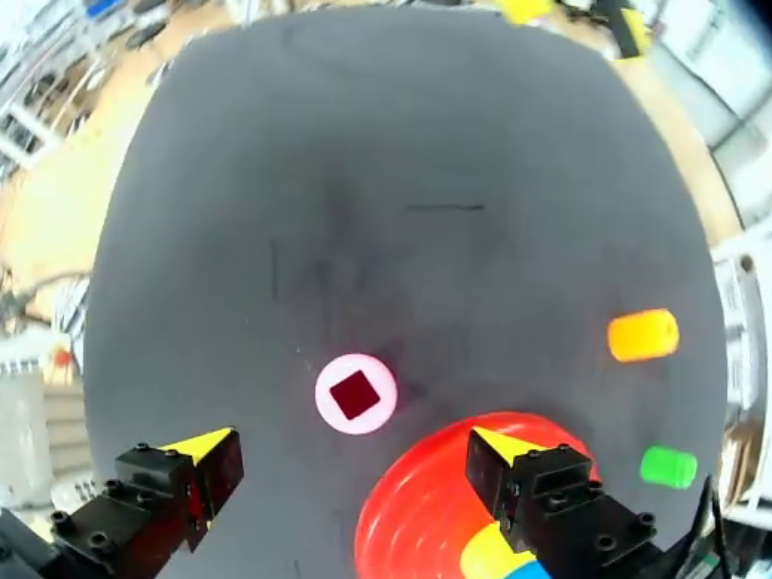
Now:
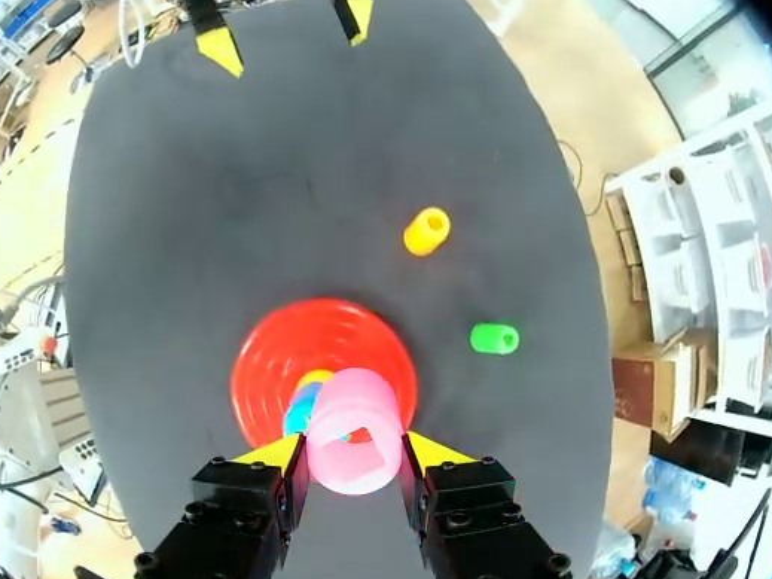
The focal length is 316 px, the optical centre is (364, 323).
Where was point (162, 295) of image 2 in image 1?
[248, 354]
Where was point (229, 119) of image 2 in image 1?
[391, 110]
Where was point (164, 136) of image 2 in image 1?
[283, 107]
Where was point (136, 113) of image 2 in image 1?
[240, 75]
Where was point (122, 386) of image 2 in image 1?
hidden
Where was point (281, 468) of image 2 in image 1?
on the gripper
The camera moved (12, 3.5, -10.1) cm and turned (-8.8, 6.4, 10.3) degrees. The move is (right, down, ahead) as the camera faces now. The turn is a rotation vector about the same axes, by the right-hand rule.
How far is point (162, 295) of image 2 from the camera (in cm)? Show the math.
Same point in image 1: (248, 354)
Lens distortion: too large to triangulate
Depth by eye ≈ 27.9 cm
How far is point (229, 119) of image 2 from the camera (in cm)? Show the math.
Same point in image 1: (391, 110)
Lens distortion: too large to triangulate
Depth by eye ≈ 28.0 cm
